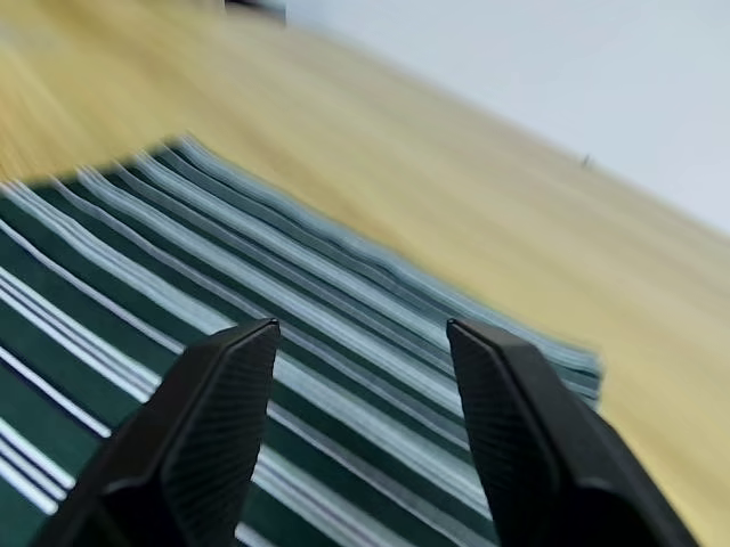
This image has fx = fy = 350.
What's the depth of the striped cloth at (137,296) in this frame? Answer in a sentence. The range from the camera to the striped cloth at (137,296) is 170 millimeters.
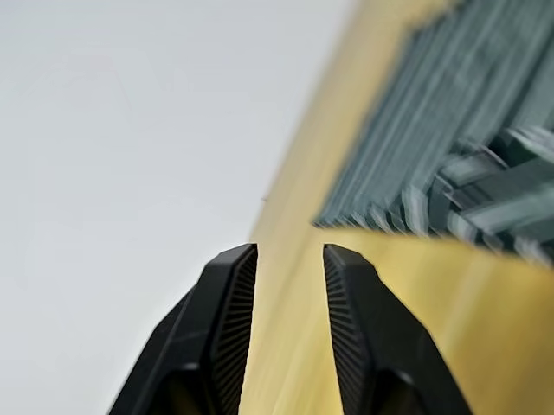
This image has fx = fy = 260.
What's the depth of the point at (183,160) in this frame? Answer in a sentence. The range from the camera to the point at (183,160) is 669 millimeters.
